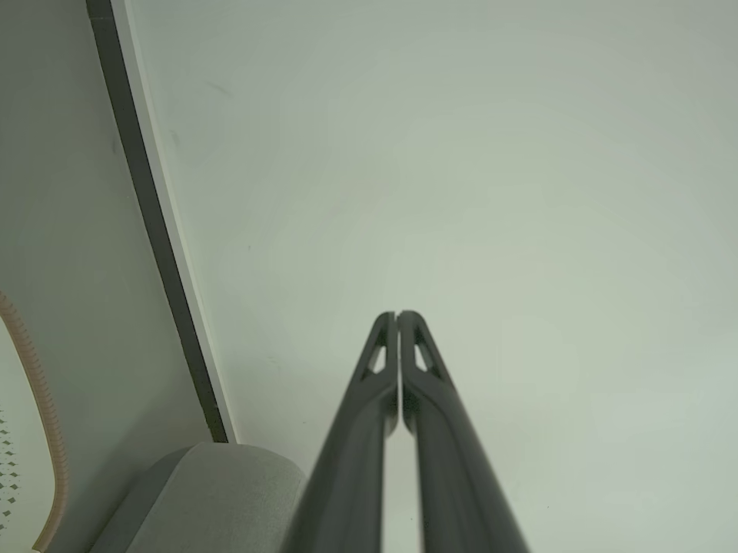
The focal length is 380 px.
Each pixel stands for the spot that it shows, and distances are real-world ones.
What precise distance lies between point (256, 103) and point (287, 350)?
0.495 meters

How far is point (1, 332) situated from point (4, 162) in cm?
25.6

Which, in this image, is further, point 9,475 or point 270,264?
point 270,264

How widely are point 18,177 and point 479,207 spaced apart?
67.5 cm

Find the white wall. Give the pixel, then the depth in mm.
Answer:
(588, 192), 637 mm

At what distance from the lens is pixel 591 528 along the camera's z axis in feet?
3.291

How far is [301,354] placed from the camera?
2.764ft

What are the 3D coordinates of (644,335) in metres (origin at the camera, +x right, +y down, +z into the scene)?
(0.576, 0.122, 0.736)

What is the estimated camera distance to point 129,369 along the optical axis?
2.261ft

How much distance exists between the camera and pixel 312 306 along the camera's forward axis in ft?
2.587

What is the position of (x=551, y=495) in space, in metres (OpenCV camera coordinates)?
(0.499, 0.598, 0.958)

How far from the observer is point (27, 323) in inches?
19.73

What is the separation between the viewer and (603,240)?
0.669m

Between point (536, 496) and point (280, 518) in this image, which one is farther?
point (536, 496)

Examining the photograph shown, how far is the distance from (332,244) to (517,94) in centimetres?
40.5

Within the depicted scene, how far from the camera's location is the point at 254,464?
69.4 cm

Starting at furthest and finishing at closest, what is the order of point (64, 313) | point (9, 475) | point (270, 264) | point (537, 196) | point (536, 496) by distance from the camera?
point (536, 496) → point (270, 264) → point (537, 196) → point (64, 313) → point (9, 475)

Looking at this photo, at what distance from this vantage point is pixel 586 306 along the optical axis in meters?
0.727

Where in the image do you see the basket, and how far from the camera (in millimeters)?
(43, 430), 381 millimeters
